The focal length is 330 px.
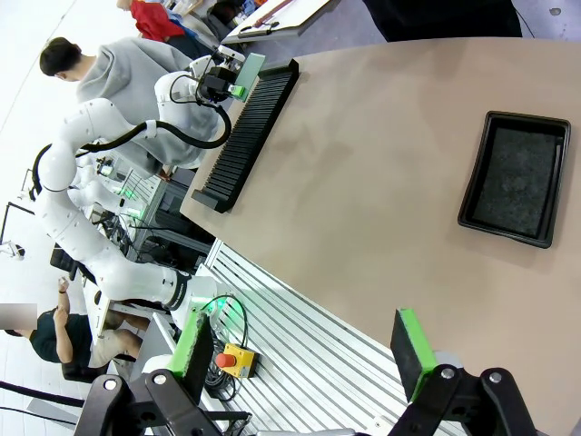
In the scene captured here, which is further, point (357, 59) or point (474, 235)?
point (357, 59)

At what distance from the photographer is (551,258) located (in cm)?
32.0

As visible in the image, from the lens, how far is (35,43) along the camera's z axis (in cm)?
290.4

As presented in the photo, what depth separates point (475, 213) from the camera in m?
0.408

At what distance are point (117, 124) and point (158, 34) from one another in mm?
2505

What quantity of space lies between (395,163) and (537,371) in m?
0.406

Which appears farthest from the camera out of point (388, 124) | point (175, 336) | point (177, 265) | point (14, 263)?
point (14, 263)

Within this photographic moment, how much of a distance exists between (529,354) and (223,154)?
2.988 feet

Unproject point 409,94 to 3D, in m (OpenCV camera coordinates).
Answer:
(0.230, -0.251, 0.574)

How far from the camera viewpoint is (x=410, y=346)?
0.348 ft

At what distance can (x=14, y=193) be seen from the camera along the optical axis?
3204 mm

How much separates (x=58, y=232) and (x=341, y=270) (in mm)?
677

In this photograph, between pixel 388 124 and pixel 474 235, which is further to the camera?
pixel 388 124

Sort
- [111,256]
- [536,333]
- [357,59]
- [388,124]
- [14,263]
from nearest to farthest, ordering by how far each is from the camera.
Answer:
[536,333] → [388,124] → [357,59] → [111,256] → [14,263]

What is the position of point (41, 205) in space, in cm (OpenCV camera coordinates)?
(-60.3, -4.5, 62.4)

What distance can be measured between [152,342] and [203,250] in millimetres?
1184

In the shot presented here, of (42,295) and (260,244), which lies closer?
(260,244)

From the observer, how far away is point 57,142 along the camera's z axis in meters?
0.618

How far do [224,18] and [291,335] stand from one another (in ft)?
11.827

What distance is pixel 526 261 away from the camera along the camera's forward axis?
1.126 ft

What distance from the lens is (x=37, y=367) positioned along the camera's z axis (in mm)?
2369

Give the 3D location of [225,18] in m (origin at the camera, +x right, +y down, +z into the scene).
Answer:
(-0.746, -2.327, 3.142)

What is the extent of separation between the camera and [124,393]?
0.087 meters
